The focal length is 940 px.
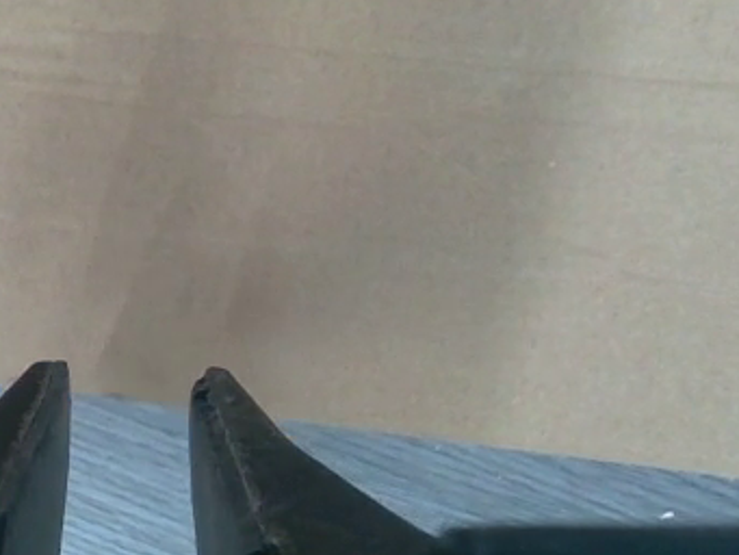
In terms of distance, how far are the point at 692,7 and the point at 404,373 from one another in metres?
0.071

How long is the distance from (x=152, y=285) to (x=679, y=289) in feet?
0.279

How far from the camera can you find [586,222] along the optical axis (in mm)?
161

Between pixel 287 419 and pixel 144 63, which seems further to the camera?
pixel 287 419

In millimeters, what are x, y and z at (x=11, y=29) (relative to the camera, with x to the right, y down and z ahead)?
(-57, -40, 143)

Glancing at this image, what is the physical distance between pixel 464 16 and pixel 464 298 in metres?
0.045

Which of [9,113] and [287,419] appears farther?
[287,419]

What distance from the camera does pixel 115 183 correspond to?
15.2 cm

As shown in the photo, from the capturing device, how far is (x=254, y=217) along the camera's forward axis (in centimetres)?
15.6

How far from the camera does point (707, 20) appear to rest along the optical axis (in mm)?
154

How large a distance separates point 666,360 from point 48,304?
103 millimetres

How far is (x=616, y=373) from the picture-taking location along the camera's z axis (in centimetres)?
16.7

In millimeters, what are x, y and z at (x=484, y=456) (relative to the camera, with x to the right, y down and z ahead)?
(23, 37, 207)

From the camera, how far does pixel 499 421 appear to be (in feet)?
0.554

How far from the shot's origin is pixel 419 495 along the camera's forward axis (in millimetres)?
209

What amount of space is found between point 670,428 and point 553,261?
35 mm

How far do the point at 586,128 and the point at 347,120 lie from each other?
0.036 metres

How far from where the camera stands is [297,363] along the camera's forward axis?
164 mm

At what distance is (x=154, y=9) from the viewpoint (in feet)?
0.476

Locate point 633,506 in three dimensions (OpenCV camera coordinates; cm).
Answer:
(5.3, 4.7, 21.2)
